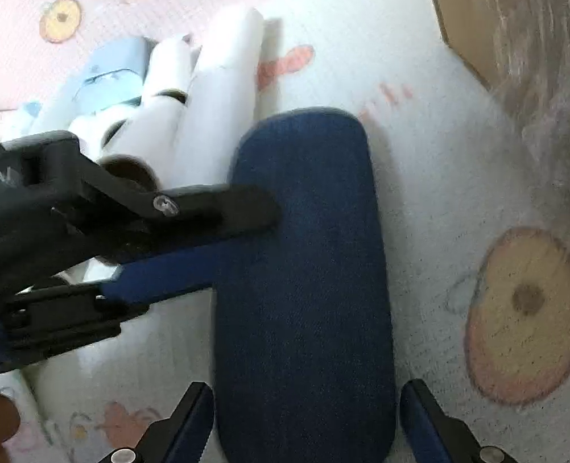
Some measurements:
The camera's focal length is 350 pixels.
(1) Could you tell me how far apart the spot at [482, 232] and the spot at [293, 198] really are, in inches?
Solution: Straight line: 2.9 inches.
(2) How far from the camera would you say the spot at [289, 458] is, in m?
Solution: 0.095 metres, roughly.
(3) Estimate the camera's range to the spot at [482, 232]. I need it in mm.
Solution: Its depth is about 121 millimetres.
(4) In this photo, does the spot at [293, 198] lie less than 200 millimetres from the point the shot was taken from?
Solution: yep
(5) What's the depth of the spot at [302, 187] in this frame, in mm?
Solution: Close to 134 millimetres.
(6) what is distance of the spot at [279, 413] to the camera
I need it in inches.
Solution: It's roughly 4.0 inches from the lens.
